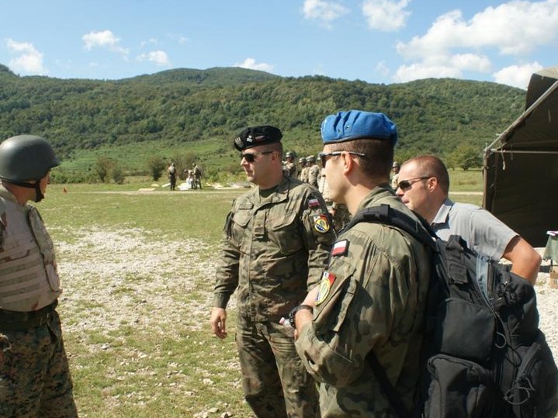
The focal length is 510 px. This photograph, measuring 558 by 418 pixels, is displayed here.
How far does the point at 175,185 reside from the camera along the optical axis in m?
31.5

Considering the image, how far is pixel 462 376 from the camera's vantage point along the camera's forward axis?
1485 millimetres

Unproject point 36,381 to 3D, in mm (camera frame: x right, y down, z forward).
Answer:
(-1358, 963, 2796)

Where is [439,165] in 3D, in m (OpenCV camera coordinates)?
(1.04, -0.28, 3.30)

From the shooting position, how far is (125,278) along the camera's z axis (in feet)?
29.5

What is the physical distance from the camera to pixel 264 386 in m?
3.22

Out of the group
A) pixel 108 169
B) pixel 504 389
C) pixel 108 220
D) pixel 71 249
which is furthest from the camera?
pixel 108 169

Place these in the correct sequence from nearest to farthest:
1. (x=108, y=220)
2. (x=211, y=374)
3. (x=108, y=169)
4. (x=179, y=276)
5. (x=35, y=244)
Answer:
(x=35, y=244)
(x=211, y=374)
(x=179, y=276)
(x=108, y=220)
(x=108, y=169)

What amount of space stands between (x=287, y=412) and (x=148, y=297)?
16.9ft

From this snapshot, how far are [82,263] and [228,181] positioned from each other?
27645mm

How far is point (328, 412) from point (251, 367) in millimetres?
1555

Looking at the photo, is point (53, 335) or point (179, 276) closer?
point (53, 335)

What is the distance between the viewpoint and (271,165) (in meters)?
3.36

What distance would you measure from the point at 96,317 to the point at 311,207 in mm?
4717

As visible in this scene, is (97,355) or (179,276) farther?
(179,276)

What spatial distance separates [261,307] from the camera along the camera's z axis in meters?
3.19

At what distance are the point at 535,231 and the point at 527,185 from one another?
1.10 m

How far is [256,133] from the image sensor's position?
3.38 meters

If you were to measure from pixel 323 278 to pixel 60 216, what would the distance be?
17280 millimetres

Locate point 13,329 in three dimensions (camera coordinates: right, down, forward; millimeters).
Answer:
(-1468, 669, 2765)

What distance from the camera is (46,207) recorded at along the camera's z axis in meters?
19.8

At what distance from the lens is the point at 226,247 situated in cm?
358

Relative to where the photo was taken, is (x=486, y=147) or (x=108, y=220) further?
(x=108, y=220)
